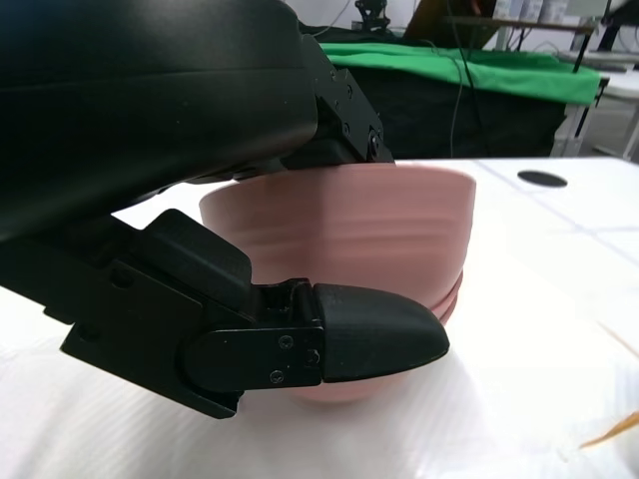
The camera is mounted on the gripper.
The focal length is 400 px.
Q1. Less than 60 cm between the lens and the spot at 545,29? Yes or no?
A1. no

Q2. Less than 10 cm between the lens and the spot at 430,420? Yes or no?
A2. no

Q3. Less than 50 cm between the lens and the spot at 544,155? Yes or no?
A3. no

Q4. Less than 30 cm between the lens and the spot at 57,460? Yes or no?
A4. yes

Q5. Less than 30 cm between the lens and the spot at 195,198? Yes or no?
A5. no

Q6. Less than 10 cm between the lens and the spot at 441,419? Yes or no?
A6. no

